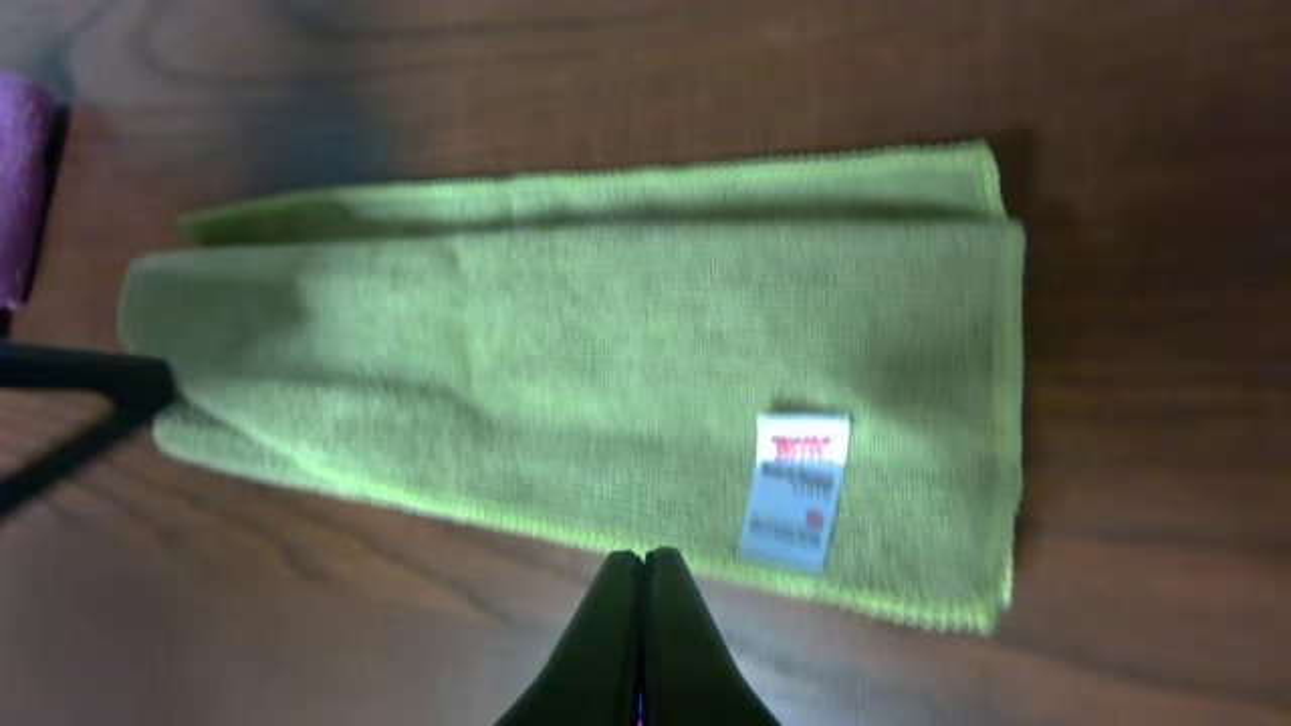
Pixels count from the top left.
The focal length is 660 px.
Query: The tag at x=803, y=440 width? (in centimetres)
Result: 2.0 centimetres
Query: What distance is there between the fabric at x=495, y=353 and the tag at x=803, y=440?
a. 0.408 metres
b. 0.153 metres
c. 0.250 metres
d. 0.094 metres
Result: d
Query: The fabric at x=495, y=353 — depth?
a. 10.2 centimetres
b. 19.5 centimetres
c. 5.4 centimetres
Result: b
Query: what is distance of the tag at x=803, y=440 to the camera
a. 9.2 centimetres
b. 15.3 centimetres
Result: b
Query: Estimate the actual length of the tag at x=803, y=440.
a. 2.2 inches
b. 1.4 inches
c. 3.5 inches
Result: b
